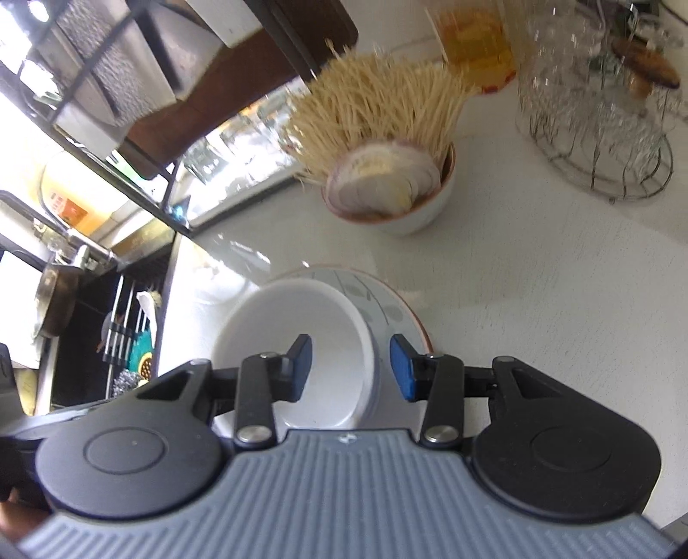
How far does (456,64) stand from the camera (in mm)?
318

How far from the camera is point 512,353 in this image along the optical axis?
8.01 inches

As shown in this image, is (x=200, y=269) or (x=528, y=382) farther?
(x=200, y=269)

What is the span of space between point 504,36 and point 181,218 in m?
0.54

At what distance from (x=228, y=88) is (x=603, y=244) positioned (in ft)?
1.49

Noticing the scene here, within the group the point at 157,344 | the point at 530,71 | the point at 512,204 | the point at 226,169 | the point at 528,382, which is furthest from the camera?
the point at 226,169

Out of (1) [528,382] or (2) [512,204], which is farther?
(2) [512,204]

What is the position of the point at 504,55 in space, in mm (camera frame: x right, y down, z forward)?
(201, -270, 305)

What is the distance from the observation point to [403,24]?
13.63 inches

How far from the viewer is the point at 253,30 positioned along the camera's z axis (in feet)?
0.77

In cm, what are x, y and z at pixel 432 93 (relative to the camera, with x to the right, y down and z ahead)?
(7.0, -14.2, 22.6)

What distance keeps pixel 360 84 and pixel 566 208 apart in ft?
0.70

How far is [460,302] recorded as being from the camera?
0.24 meters

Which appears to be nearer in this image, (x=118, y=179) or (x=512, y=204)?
(x=512, y=204)

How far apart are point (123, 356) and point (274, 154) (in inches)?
20.34

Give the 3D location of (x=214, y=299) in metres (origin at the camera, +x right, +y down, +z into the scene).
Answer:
(-0.167, 0.043, 0.365)

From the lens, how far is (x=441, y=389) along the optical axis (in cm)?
7.3

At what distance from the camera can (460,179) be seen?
0.29 meters

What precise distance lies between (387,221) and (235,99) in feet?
0.94

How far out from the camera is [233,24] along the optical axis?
0.22 meters

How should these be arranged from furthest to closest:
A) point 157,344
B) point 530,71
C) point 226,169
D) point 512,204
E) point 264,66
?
1. point 226,169
2. point 157,344
3. point 264,66
4. point 512,204
5. point 530,71

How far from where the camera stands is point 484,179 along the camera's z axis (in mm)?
279

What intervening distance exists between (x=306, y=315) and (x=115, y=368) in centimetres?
57.9
